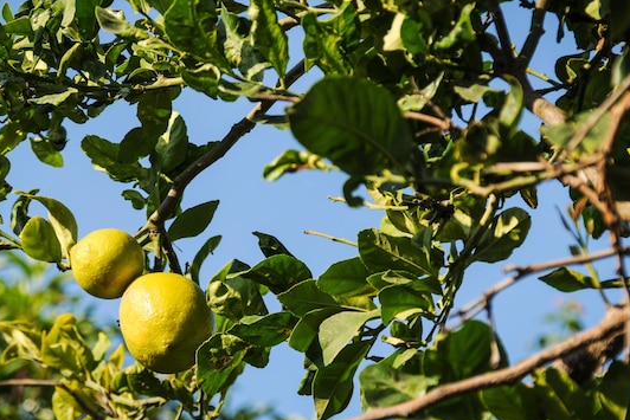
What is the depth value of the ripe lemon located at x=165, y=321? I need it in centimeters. Approximately 97.2 centimeters.
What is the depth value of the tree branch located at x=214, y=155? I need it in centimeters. Approximately 102.6 centimeters.
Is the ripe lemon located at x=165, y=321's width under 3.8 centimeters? no
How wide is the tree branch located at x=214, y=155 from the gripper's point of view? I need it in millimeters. Probably around 11 millimeters.
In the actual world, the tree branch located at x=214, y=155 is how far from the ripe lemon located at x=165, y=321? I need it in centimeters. The distance is about 14.2 centimeters.
